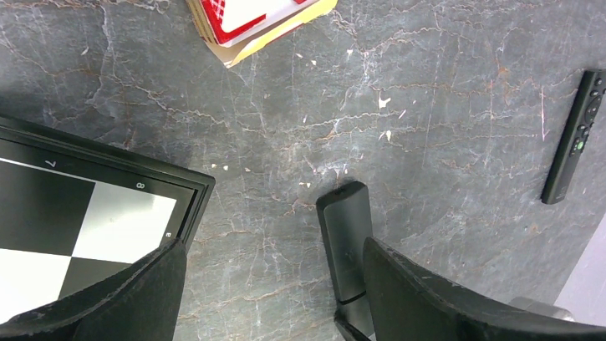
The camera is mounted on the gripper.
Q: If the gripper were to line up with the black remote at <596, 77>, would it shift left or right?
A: Looks like right.
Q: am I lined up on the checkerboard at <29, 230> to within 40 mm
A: no
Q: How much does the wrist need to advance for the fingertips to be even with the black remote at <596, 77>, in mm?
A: 247 mm from the fingertips.
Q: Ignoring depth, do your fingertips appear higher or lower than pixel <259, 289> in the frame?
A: The fingertips are higher in the frame.
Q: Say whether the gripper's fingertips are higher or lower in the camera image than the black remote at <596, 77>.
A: The gripper's fingertips are lower in the camera image.
